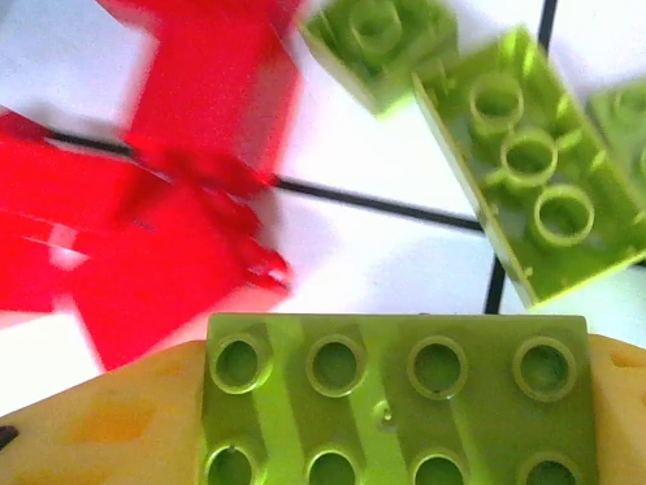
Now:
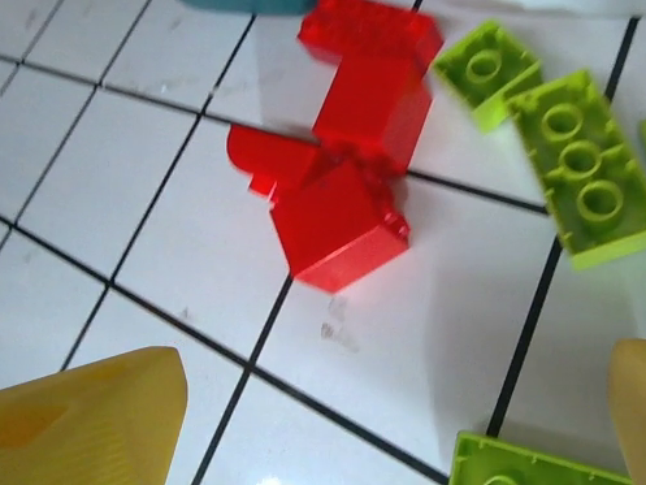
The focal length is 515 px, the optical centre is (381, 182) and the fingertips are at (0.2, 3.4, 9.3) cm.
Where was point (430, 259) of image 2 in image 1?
[327, 310]
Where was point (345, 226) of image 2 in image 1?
[191, 289]
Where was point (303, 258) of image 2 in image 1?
[126, 345]
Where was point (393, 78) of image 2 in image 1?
[242, 48]
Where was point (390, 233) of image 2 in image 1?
[264, 287]
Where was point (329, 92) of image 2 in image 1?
[146, 76]
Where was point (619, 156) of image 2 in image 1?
[581, 149]
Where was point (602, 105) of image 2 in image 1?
[549, 78]
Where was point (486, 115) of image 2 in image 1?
[386, 95]
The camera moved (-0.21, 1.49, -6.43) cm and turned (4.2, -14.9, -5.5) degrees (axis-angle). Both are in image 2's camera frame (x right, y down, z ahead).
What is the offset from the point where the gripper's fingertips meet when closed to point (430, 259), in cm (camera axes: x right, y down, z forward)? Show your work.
Same point in image 1: (327, 310)
Lens distortion: small
With the camera's turn undone = (327, 310) rotated by (-4.2, 14.9, 5.5) degrees = (448, 352)
Disparity in y = 352 − 259 = 93 px
Pixels from centre = 352 − 182 = 170 px
Depth = (focal length × move down − pixels from centre × move ahead) / disparity = (515 × 1.49 − 170 × (-6.43)) / 93 = (767.35 − (-1093.1)) / 93 = 1860.45 / 93 = 20.0 cm
Right of the camera = (x − centre x) × depth / focal length = (430 − 381) × 20.0 / 515 = 1.9 cm
Down from the camera = (y − centre y) × depth / focal length = (259 − 182) × 20.0 / 515 = 3.0 cm
From the fingertips = (right, down, depth) − fingertips = (1.9, 3.0, 20.0) − (0.2, 3.4, 9.3) = (1.7, -0.4, 10.7) cm
Is that point where the fingertips would close? no
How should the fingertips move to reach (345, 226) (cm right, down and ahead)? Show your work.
Same point in image 1: (191, 289)
Lens distortion: small
With the camera's turn undone = (191, 289) rotated by (-4.2, 14.9, 5.5) degrees = (320, 310)
Disparity in y = 310 − 226 = 84 px
Pixels from centre = 310 − 182 = 128 px
Depth = (focal length × move down − pixels from centre × move ahead) / disparity = (515 × 1.49 − 128 × (-6.43)) / 84 = (767.35 − (-823.04)) / 84 = 1590.39 / 84 = 18.9 cm
Right of the camera = (x − centre x) × depth / focal length = (345 − 381) × 18.9 / 515 = -1.3 cm
Down from the camera = (y − centre y) × depth / focal length = (226 − 182) × 18.9 / 515 = 1.6 cm
From the fingertips = (right, down, depth) − fingertips = (-1.3, 1.6, 18.9) − (0.2, 3.4, 9.3) = (-1.5, -1.8, 9.6) cm
Is that point where the fingertips would close? no
